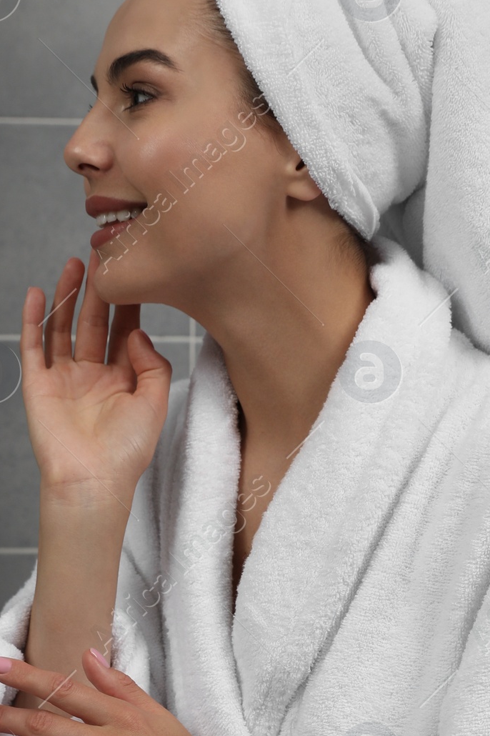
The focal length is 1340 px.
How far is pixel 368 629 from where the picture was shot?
3.00 ft

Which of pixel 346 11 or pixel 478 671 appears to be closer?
pixel 478 671

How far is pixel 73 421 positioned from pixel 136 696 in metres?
0.26

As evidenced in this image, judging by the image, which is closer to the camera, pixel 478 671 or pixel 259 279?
pixel 478 671

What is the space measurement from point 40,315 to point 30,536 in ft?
1.82

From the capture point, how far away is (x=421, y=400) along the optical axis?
934 millimetres

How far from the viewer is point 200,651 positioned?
0.98m

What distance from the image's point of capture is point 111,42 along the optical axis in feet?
3.52

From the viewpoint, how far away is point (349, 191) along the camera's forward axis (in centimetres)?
101

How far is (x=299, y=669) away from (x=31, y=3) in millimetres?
960

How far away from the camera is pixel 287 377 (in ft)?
3.42

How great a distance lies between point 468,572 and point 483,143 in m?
0.29

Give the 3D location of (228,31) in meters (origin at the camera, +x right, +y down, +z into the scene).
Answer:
(-0.01, -0.24, 1.04)

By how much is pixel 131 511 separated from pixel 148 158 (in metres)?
0.28

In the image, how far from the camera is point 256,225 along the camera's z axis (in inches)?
40.1

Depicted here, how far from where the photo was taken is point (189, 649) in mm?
987

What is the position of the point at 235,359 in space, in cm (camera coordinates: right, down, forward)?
(-1, -1, 107)

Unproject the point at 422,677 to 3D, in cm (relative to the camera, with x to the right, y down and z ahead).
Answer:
(12, 21, 90)

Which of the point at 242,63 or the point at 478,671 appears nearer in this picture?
the point at 478,671

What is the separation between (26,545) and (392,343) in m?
0.76

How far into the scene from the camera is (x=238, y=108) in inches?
40.4
